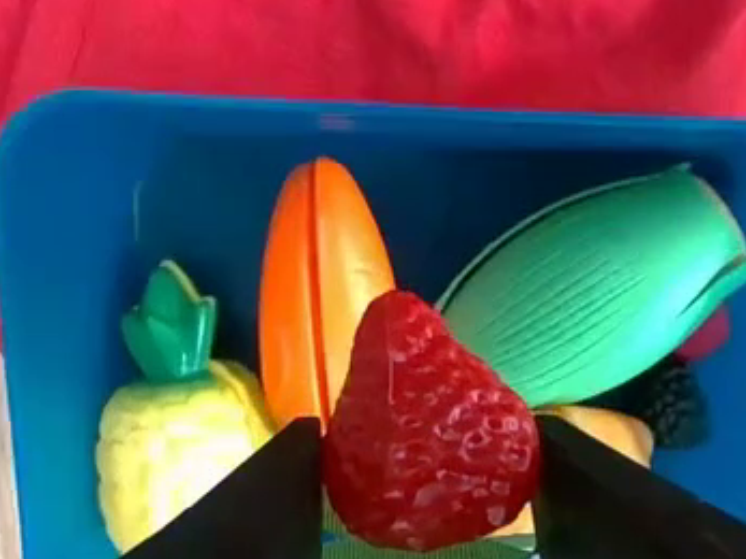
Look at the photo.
The blue tupperware and the red strawberry: which one is nearer to the camera? -> red strawberry
I'm about to grab the red strawberry. How wide is it, in cm? Just the number. -> 2.9
What distance is there between the blue tupperware at (136, 177) and the red strawberry at (433, 446), in cm? Just the number. -> 13.3
